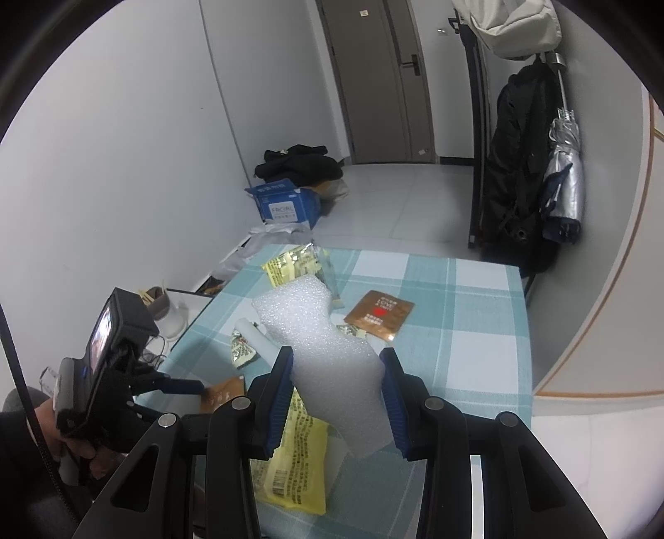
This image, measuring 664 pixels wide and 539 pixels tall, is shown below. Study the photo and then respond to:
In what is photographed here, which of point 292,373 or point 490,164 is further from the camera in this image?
point 490,164

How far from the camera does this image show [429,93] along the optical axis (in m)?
1.622

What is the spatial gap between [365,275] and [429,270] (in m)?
0.088

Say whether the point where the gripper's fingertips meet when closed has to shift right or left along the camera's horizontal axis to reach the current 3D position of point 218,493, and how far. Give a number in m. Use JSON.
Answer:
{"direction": "left", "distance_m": 0.028}

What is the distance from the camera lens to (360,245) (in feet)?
3.935

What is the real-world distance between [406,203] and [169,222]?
1.284 m

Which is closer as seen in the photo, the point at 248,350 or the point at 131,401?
the point at 131,401

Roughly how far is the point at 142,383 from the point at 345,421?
0.218 metres

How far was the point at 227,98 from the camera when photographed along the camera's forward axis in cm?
96.7

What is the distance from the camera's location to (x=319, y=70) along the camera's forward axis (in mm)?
1688

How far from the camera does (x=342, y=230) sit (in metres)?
1.339

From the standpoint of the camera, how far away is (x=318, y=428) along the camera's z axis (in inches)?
7.73

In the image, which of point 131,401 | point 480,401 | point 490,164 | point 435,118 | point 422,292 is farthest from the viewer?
point 435,118

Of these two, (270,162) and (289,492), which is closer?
(289,492)

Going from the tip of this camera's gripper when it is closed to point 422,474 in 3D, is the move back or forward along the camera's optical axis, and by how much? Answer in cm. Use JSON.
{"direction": "forward", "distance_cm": 2.8}

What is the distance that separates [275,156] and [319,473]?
1.386 m

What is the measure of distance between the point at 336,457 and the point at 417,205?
148.7 centimetres

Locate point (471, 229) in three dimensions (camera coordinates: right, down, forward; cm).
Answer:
(55.5, -24.5, 95.2)

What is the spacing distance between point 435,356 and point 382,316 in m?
0.077

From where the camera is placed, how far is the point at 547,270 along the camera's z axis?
41.9 centimetres

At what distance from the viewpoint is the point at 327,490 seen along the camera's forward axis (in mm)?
162

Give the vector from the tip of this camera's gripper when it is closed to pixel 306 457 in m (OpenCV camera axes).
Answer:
(-0.027, 0.101, 0.047)

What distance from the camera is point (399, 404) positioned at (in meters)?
0.076

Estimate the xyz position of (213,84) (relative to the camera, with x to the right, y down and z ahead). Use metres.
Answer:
(-0.622, -1.019, 0.860)

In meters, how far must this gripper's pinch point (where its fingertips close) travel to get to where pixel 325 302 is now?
0.032

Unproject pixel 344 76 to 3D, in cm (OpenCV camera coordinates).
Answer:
(5.7, -195.8, 177.2)

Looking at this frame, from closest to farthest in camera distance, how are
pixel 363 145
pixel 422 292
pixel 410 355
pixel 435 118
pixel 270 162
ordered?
1. pixel 410 355
2. pixel 422 292
3. pixel 270 162
4. pixel 435 118
5. pixel 363 145
